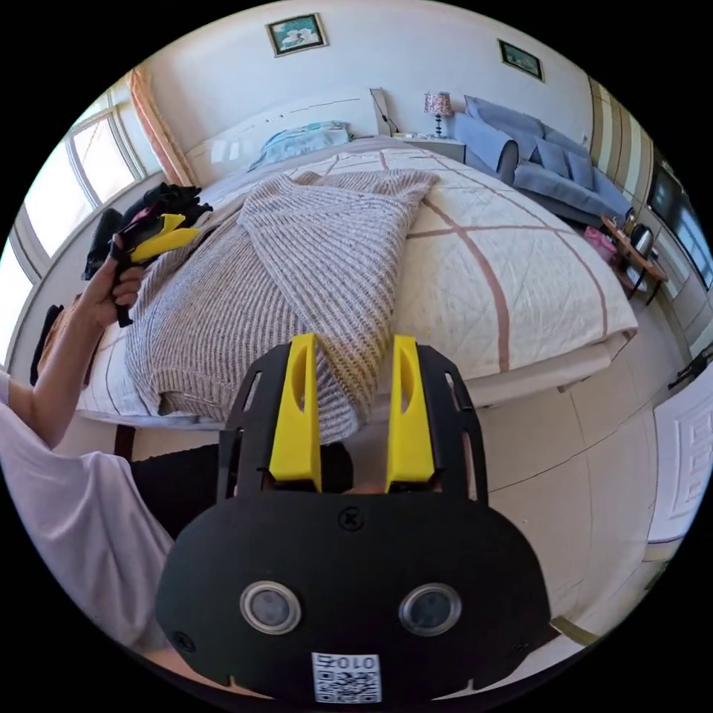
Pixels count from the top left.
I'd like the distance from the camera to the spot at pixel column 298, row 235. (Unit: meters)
0.228 meters
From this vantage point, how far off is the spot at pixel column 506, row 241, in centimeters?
19.3 centimeters
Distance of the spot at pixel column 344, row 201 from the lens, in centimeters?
23.9 centimeters
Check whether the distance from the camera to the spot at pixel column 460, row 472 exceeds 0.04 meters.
yes
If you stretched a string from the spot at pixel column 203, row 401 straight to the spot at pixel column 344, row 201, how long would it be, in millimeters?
331 millimeters
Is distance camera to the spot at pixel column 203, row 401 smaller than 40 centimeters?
yes
